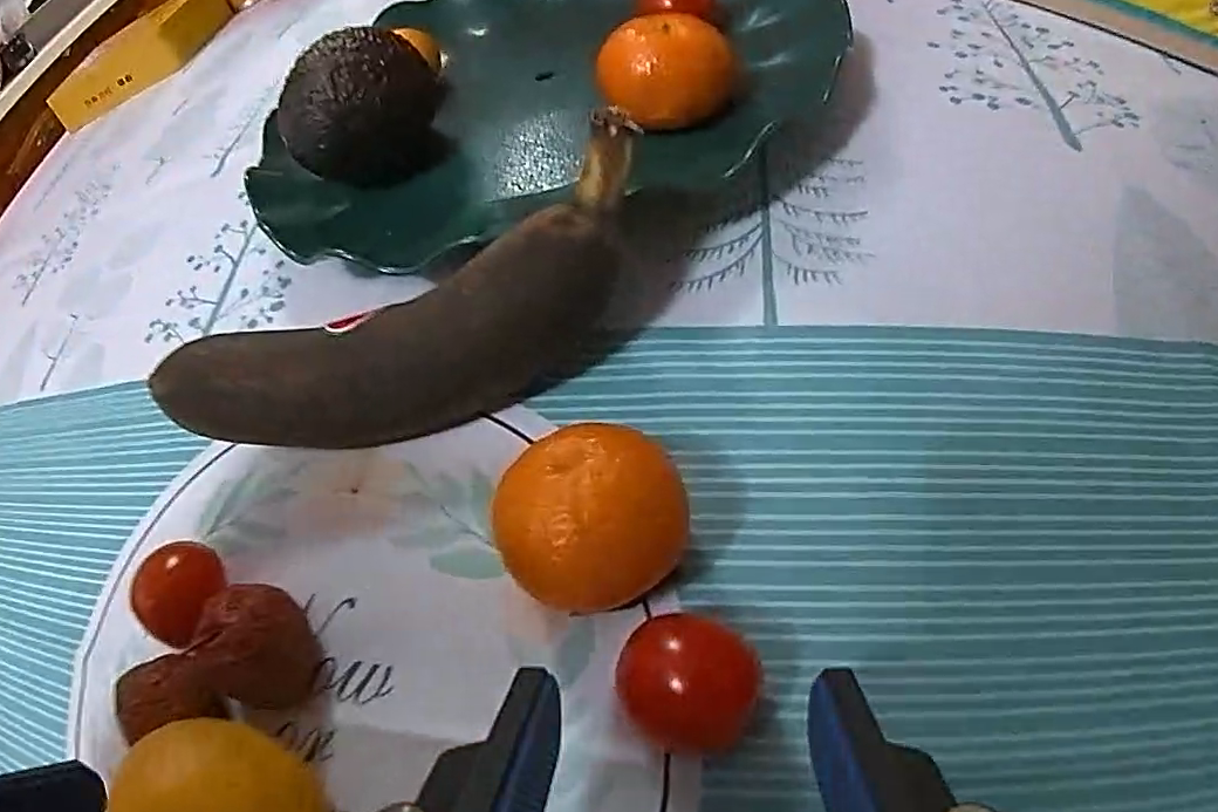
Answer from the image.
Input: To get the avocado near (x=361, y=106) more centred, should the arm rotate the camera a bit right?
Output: no
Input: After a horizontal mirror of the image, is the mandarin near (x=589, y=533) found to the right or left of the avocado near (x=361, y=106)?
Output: left
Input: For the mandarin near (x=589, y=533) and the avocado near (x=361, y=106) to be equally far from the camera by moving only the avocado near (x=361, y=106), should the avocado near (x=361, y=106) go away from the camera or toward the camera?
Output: toward the camera
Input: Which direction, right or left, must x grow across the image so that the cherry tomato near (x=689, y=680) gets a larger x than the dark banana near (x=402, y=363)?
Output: right
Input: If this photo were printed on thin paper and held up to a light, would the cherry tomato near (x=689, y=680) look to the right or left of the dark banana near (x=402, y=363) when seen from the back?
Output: left
